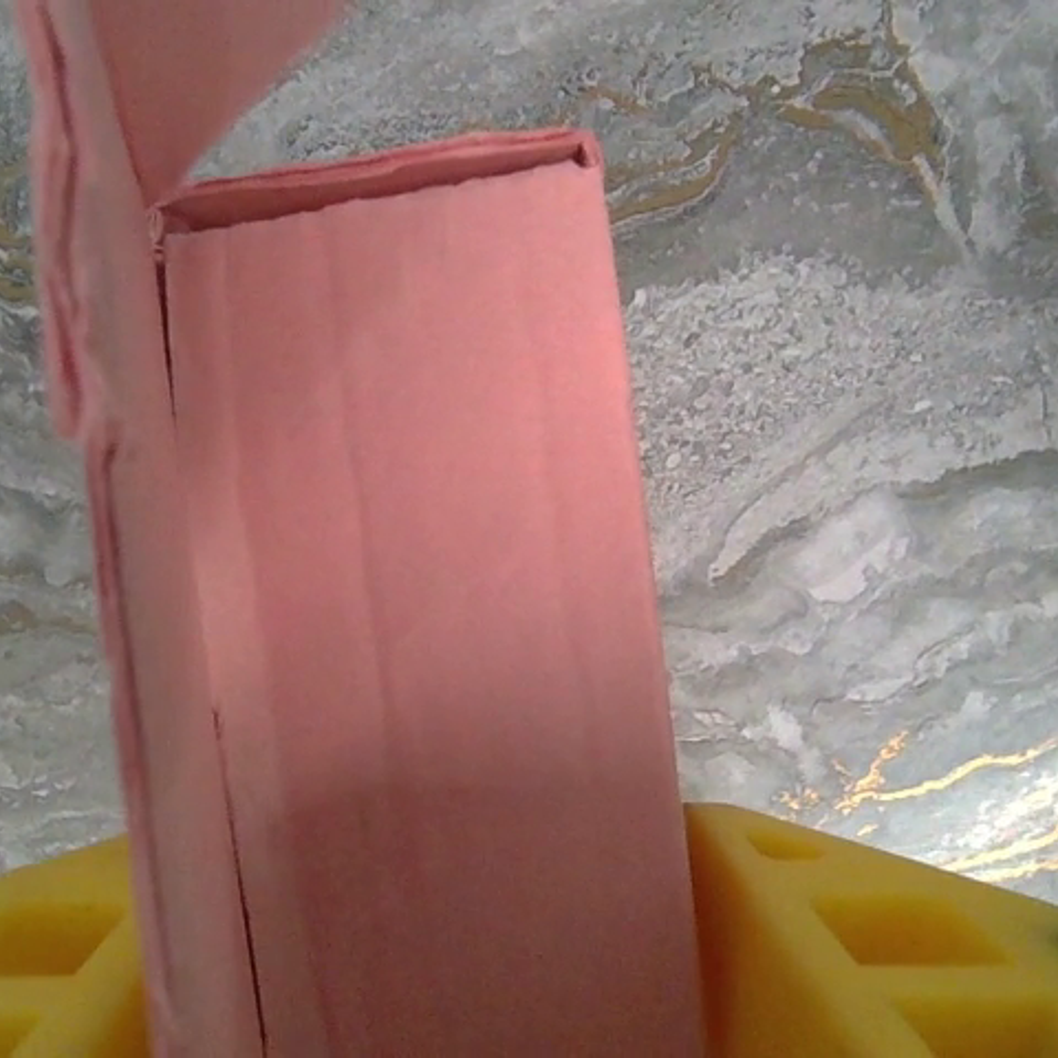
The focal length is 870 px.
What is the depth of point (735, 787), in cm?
17.1
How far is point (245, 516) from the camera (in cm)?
7.2
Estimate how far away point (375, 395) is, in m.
0.073
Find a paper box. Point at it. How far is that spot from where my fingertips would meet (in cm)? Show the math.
Where the fingertips would meet: at (468, 855), depth: about 9.3 cm
Paper box: at (340, 395), depth: about 7.3 cm
Ahead = object depth - fingertip depth = 7.3 - 9.3 = -2.0 cm
Right of the fingertips: about -1.1 cm
Down from the fingertips: about -4.6 cm
Straight-line distance = sqrt(ahead^2 + right^2 + down^2) = sqrt((-2.0)^2 + (-1.1)^2 + (-4.6)^2) = 5.1 cm
